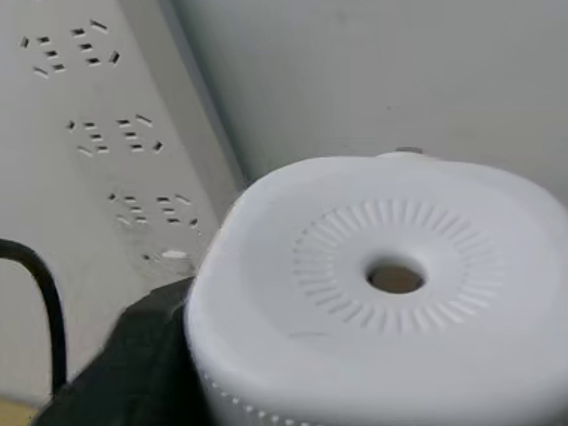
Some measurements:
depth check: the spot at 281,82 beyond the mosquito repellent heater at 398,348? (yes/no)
yes
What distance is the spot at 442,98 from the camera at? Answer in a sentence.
It's 0.224 m away.
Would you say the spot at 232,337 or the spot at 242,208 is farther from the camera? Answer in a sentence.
The spot at 242,208 is the more distant one.
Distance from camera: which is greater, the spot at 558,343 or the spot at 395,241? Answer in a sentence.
The spot at 395,241 is farther.
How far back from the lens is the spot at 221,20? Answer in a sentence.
It's 0.252 m away.
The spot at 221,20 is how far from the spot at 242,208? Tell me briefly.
Close to 0.178 m.
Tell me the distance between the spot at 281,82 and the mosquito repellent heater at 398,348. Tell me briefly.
About 0.202 m apart.
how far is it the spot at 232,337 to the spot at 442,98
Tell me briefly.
0.179 m or so.
